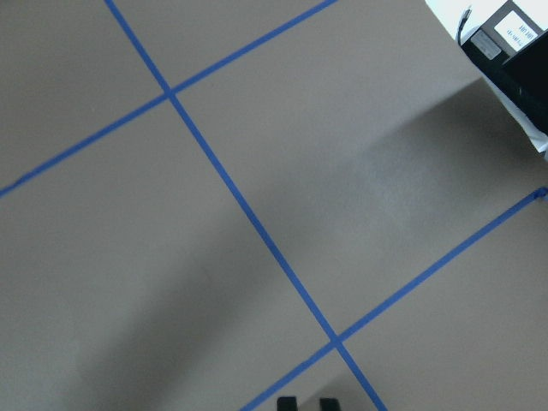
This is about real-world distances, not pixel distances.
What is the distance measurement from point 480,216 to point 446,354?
0.19 meters

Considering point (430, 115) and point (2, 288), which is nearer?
point (2, 288)

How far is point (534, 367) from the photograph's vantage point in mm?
516

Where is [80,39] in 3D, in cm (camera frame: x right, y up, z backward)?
(-26.9, 22.8, -54.7)

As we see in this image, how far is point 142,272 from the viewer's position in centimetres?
50.2

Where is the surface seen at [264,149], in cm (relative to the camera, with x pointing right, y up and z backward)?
(-1.5, 7.5, -53.9)

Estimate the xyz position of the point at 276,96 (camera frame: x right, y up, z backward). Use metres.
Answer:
(0.002, 0.151, -0.553)

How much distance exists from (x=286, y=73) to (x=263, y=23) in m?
0.08

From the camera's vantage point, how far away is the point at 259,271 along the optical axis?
51.2 cm

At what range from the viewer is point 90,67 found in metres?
0.54

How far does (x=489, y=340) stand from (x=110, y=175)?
54.3 centimetres

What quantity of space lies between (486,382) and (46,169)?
634 mm

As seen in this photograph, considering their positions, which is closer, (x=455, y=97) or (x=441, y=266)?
(x=441, y=266)

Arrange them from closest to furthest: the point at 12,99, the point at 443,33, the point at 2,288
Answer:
the point at 2,288, the point at 12,99, the point at 443,33

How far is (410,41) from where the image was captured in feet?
1.91

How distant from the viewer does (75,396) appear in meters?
0.47

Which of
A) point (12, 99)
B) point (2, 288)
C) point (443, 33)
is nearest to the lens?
point (2, 288)

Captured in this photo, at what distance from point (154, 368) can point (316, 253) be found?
24.6 centimetres

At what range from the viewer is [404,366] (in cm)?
50.6

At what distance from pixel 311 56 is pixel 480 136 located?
0.27 meters

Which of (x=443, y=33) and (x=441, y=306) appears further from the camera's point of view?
(x=443, y=33)

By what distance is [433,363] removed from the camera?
0.51 m

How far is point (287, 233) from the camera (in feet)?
1.72
